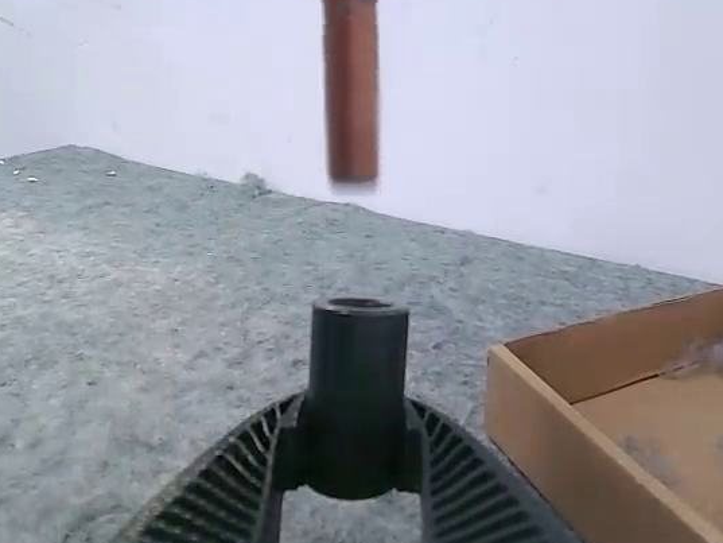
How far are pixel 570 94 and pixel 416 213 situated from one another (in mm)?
179

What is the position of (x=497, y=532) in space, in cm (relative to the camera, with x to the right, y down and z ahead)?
(1.9, 3.7, 8.6)

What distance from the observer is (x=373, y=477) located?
0.396 feet

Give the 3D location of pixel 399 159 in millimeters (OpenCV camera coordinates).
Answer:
(37, -109, 596)

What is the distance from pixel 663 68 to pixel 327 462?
441mm

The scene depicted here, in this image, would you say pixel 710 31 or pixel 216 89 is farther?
pixel 216 89

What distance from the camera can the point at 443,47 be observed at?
1.740ft

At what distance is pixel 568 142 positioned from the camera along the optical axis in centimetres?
50.7

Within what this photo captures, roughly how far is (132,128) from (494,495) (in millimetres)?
731

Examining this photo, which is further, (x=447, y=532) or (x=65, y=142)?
(x=65, y=142)

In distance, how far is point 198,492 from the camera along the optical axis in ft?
0.304

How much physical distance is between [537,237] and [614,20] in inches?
7.26

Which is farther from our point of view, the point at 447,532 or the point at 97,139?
the point at 97,139

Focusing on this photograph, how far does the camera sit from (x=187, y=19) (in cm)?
60.6

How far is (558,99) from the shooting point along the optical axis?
1.635 ft

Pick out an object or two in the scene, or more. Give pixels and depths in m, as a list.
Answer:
- black tubular sleeve [357, 381]: 0.118 m

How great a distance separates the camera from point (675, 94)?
0.449m

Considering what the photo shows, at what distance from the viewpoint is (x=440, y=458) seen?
0.103 m
